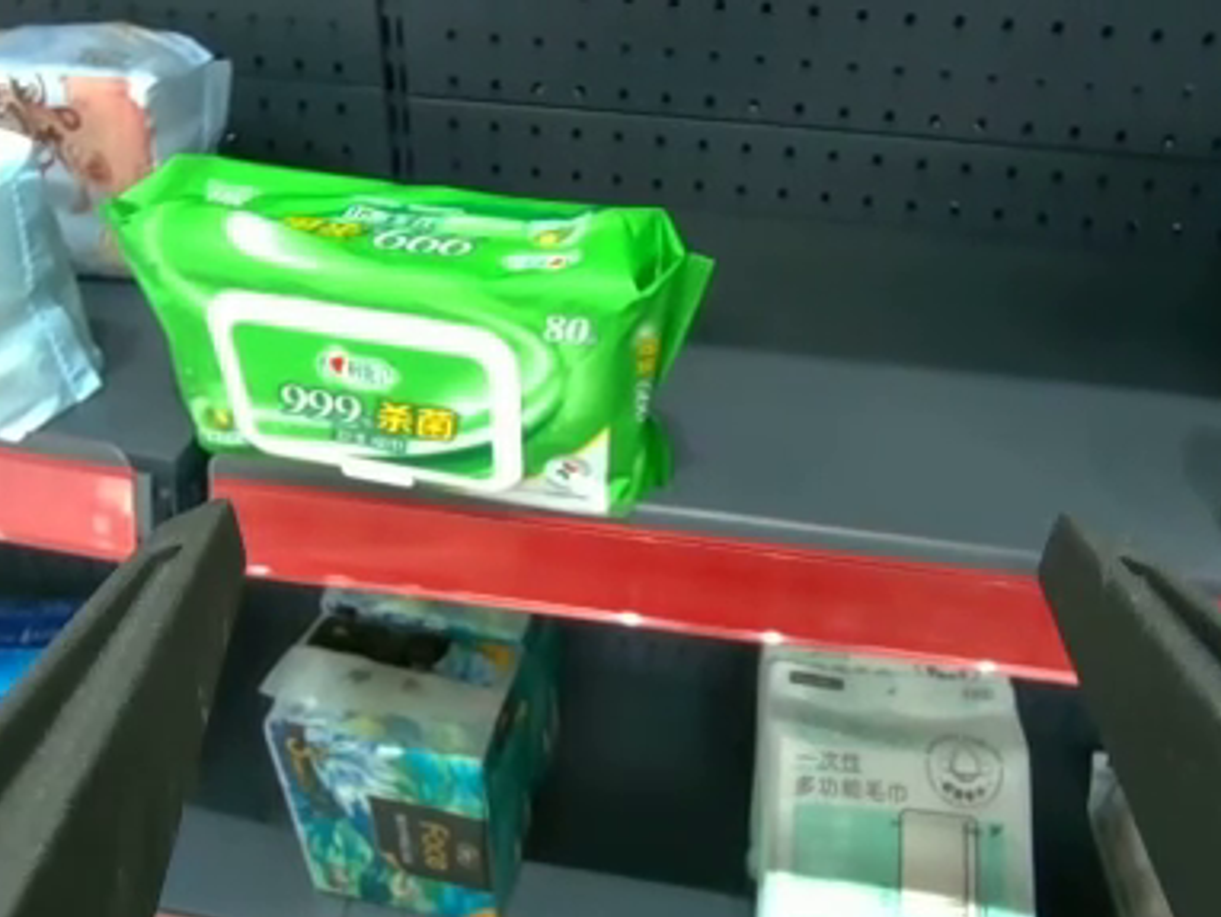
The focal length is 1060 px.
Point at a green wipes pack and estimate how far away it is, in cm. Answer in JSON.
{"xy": [413, 321], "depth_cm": 35.2}
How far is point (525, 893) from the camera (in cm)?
77.5
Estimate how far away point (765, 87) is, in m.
0.575
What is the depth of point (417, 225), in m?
0.369
